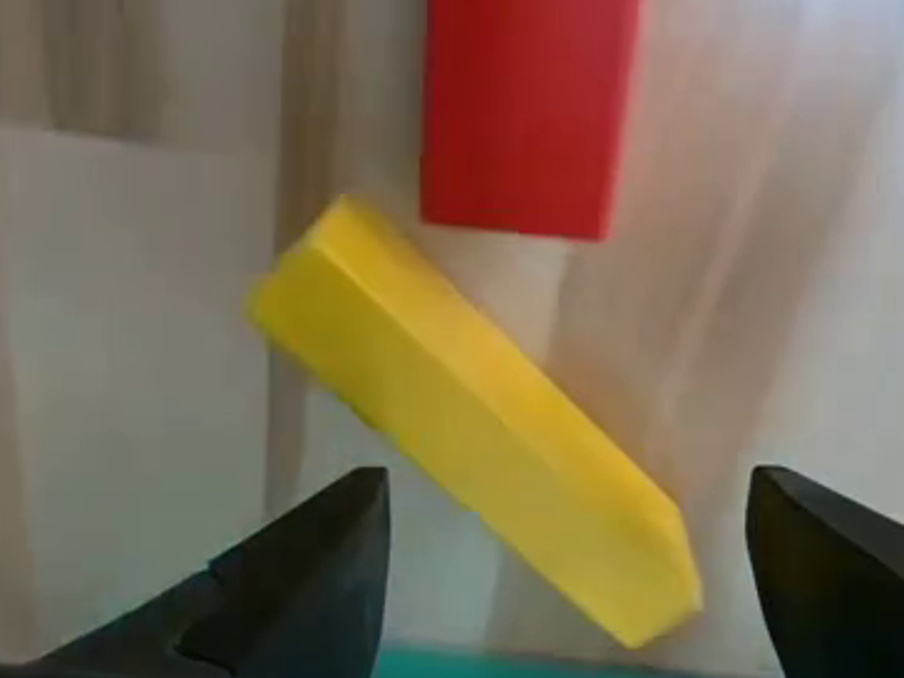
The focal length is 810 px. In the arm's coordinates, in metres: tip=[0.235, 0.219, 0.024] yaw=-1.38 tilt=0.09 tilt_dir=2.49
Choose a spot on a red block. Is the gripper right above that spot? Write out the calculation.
Red block: pixel (535, 70)
Going straight down, the gripper lands at: (567, 500)
Error right in the image ≈ -0.006 m
Error up in the image ≈ 0.055 m
Image right, in the arm's axes = (cos(yaw), sin(yaw)) = (cos(-1.38), sin(-1.38)) = (0.190, -0.982)
Image up, in the arm's axes = (-sin(yaw), cos(yaw)) = (0.982, 0.190)
Move = error right × image right + error up × image up = -0.006 × (0.190, -0.982) + 0.055 × (0.982, 0.190) = (0.053, 0.016) m
New position = tip + move = (0.235, 0.219) + (0.053, 0.016) = (0.288, 0.235) m
Length of the move = √(0.053² + 0.016²) = 0.055 m
Lined up (within 0.02 m)? 0.055 ≥ 0.02, so no
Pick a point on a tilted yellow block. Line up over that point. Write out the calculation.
Tilted yellow block: pixel (478, 420)
Going straight down, the gripper lands at: (567, 500)
Error right in the image ≈ -0.012 m
Error up in the image ≈ 0.012 m
Image right, in the arm's axes = (cos(yaw), sin(yaw)) = (cos(-1.38), sin(-1.38)) = (0.190, -0.982)
Image up, in the arm's axes = (-sin(yaw), cos(yaw)) = (0.982, 0.190)
Move = error right × image right + error up × image up = -0.012 × (0.190, -0.982) + 0.012 × (0.982, 0.190) = (0.010, 0.014) m
New position = tip + move = (0.235, 0.219) + (0.010, 0.014) = (0.245, 0.233) m
Length of the move = √(0.010² + 0.014²) = 0.017 m
Lined up already (within 0.02 m)? 0.017 < 0.02, so yes
